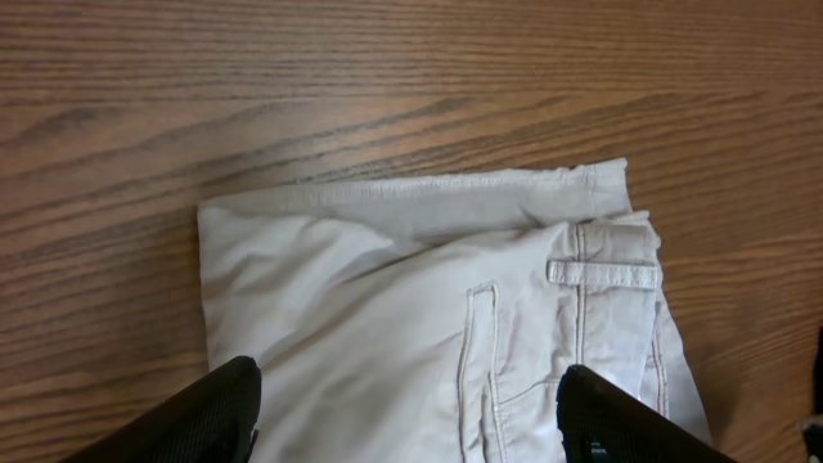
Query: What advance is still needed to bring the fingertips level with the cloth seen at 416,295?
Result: 11.3 cm or so.
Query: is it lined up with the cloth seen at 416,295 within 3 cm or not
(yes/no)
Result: No
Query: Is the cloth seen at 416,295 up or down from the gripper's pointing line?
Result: Go down.
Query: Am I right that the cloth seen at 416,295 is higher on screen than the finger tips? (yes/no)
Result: Yes.
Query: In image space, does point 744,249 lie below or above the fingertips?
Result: In the image, point 744,249 is above the fingertips.
